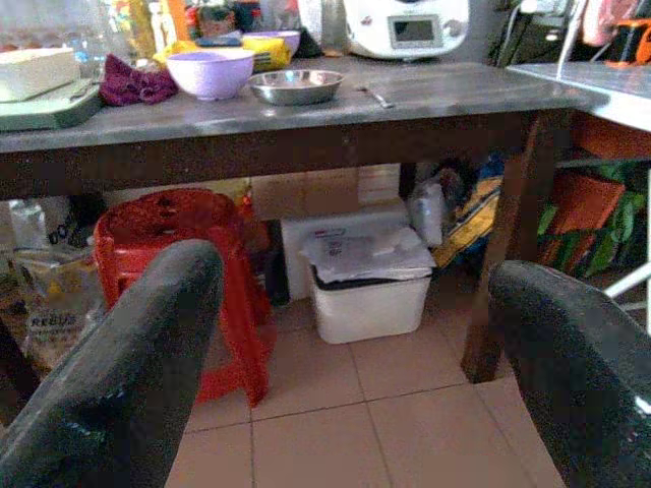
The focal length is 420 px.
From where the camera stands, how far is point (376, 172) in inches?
47.04

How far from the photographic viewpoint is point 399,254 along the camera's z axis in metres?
1.074

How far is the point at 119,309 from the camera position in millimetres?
70

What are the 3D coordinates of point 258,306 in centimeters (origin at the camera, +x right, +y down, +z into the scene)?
(-19.3, 16.7, 113.1)

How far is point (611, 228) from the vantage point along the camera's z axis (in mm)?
1214

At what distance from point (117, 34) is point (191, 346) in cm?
116.5

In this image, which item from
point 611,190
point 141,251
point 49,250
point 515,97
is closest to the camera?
point 515,97

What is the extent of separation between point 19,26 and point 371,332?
45.87 inches

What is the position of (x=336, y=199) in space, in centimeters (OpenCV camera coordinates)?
(1.9, -13.1, 118.9)

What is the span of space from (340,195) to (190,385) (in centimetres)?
111.9

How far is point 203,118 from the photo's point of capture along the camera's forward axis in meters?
0.570

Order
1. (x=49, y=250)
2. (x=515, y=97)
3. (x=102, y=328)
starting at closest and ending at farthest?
(x=102, y=328), (x=515, y=97), (x=49, y=250)

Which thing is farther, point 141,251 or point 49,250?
point 49,250

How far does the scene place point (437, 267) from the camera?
1256 mm

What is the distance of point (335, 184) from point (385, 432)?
0.647 m

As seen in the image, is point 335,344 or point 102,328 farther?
point 335,344

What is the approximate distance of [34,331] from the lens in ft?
3.379

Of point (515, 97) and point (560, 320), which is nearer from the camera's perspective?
point (560, 320)

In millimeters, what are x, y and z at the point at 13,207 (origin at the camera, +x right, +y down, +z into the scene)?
(-796, -96, 1035)

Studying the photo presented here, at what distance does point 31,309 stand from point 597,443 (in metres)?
1.221

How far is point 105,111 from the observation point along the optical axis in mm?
625

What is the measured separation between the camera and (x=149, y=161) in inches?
23.45

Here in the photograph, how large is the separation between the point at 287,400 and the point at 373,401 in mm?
211
